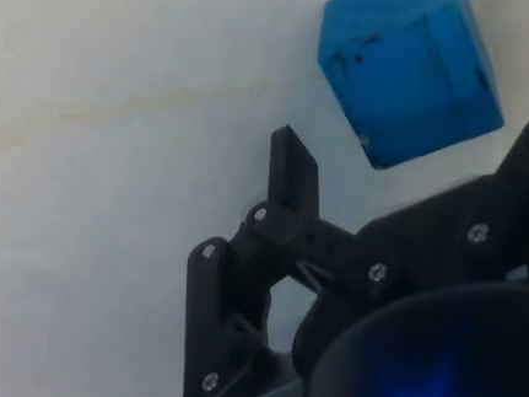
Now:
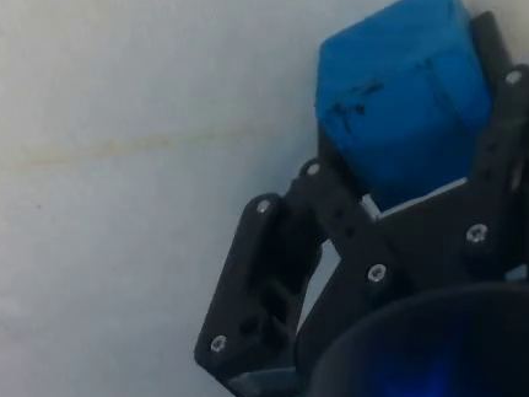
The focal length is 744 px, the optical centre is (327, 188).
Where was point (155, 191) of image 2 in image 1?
[176, 145]
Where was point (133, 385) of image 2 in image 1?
[151, 338]
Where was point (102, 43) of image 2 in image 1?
[131, 1]
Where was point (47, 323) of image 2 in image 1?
[71, 276]
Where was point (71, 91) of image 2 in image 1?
[101, 48]
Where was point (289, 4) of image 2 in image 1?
out of view
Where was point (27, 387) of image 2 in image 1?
[50, 340]
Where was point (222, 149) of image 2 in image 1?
[241, 105]
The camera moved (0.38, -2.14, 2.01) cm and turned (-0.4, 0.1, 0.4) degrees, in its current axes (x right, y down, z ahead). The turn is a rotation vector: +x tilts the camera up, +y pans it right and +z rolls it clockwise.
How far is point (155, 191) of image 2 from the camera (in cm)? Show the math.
Match in image 1: (176, 145)
Lens distortion: small
Corrected for the turn = (176, 145) rotated by (0.4, -0.1, -0.4) degrees = (174, 141)
Disparity in y = 141 − 191 = -50 px
Pixels from centre = 141 − 188 = -47 px
Depth = (focal length × move down − pixels from centre × move ahead) / disparity = (744 × (-2.14) − (-47) × 2.01) / (-50) = (-1592.16 − (-94.47)) / (-50) = -1497.69 / (-50) = 30.0 cm
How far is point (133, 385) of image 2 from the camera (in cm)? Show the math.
Match in image 1: (151, 338)
Lens distortion: small
Corrected for the turn = (151, 338) rotated by (0.4, -0.1, -0.4) degrees = (151, 334)
Disparity in y = 334 − 385 = -51 px
Pixels from centre = 334 − 188 = 146 px
Depth = (focal length × move down − pixels from centre × move ahead) / disparity = (744 × (-2.14) − 146 × 2.01) / (-51) = (-1592.16 − 293.46) / (-51) = -1885.62 / (-51) = 37.0 cm
